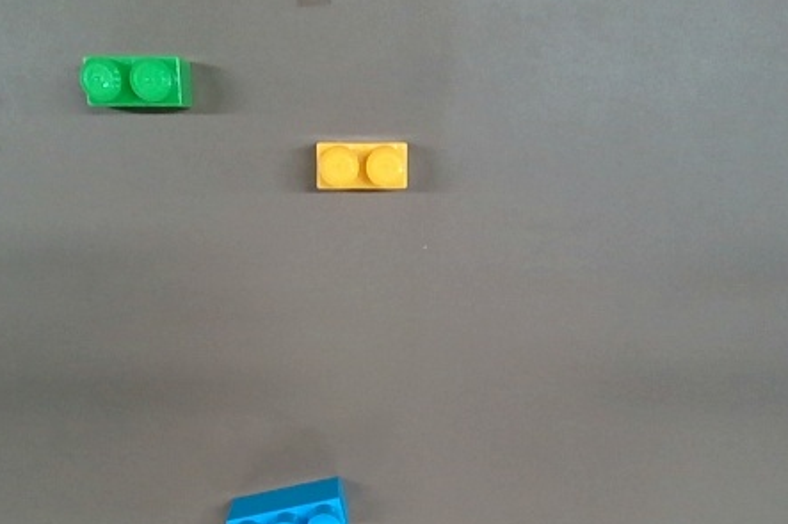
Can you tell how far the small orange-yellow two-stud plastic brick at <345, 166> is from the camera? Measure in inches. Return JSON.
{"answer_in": 18}
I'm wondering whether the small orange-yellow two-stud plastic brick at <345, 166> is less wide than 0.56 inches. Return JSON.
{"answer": false}
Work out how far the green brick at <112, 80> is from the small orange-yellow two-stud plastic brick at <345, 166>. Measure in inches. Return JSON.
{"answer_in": 6}
